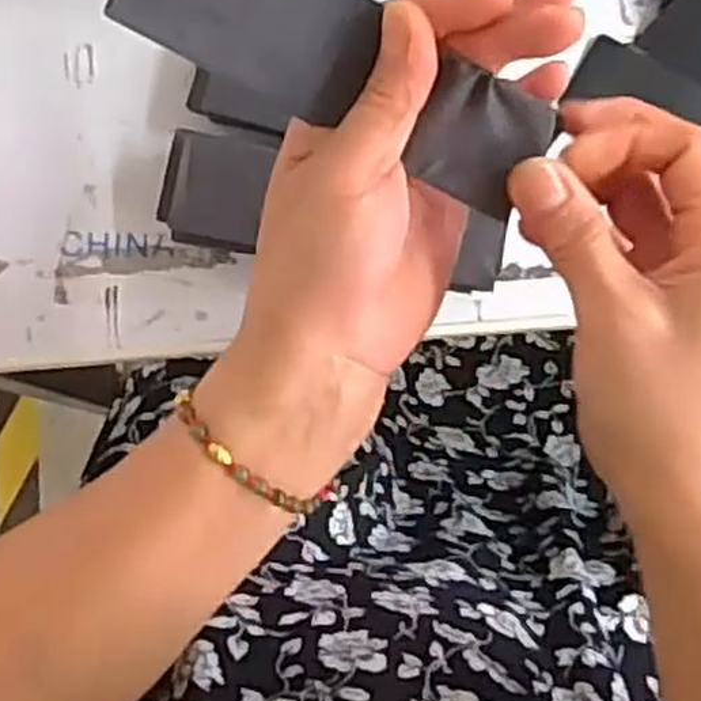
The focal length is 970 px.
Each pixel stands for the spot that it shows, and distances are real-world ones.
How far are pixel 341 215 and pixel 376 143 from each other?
25 millimetres

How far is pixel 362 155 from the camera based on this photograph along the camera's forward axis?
0.304 metres

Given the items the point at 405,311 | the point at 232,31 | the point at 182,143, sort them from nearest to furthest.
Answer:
the point at 232,31
the point at 405,311
the point at 182,143

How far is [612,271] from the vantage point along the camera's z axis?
0.313 meters

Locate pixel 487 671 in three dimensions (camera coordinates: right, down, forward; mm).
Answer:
(55, 130, 407)

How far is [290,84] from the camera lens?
0.315 m

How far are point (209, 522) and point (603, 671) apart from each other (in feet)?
0.658

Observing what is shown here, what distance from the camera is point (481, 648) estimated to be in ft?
1.386

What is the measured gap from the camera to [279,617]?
422mm

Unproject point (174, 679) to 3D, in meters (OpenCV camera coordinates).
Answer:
(-0.069, 0.129, 0.390)

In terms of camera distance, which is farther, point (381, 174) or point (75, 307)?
point (75, 307)

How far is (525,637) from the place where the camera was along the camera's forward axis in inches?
18.01

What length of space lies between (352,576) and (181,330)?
0.143 m

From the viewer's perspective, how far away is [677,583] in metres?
0.335

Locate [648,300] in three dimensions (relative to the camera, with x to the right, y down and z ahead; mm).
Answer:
(94, -16, 310)

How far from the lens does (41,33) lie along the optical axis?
47.3 cm

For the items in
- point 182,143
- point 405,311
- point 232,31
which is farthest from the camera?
point 182,143

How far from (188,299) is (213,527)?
0.149 m

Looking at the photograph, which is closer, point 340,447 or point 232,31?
point 232,31

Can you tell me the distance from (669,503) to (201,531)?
156 millimetres

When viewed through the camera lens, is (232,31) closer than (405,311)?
Yes

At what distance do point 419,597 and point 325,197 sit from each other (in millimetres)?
219

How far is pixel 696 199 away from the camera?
1.037 ft
